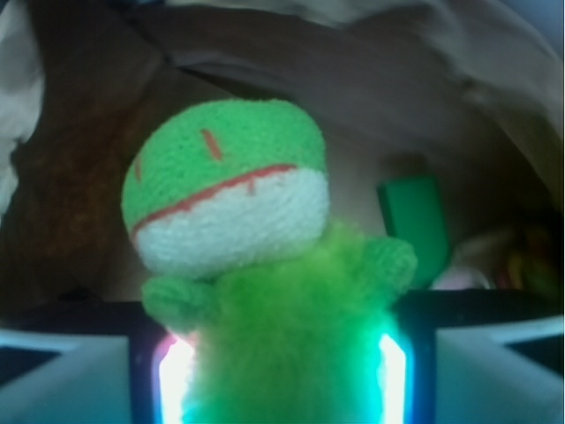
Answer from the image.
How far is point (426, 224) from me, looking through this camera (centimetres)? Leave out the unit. 14.7
